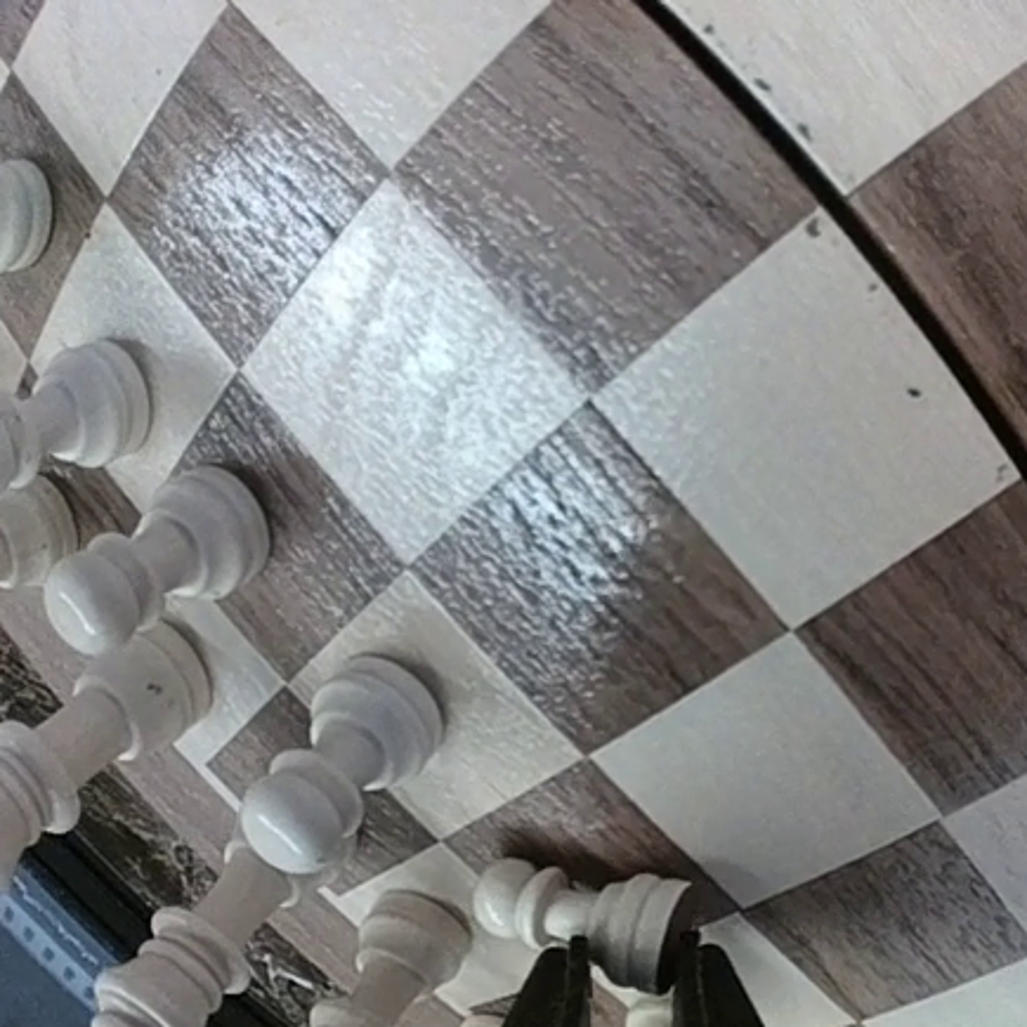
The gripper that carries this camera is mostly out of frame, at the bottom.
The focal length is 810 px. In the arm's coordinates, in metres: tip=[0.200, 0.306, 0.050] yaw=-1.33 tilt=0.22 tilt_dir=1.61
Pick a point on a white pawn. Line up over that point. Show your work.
White pawn: at (197, 544)
Where the gripper would land: (649, 917)
Offset right in the picture ≈ -0.050 m
Offset up in the picture ≈ 0.055 m
Picture right, in the arm's axes = (cos(yaw), sin(yaw)) = (cos(-1.33), sin(-1.33)) = (0.238, -0.971)
Picture up, in the arm's axes = (-sin(yaw), cos(yaw)) = (0.971, 0.238)
Move = offset right * picture right + offset up * picture up = -0.050 * (0.238, -0.971) + 0.055 * (0.971, 0.238) = (0.042, 0.062) m
New position = tip + move = (0.200, 0.306) + (0.042, 0.062) = (0.242, 0.368) m
Length of the move = sqrt(0.042^2 + 0.062^2) = 0.075 m
Lined up before moving (within 0.02 m)? 0.075 >= 0.02, so no
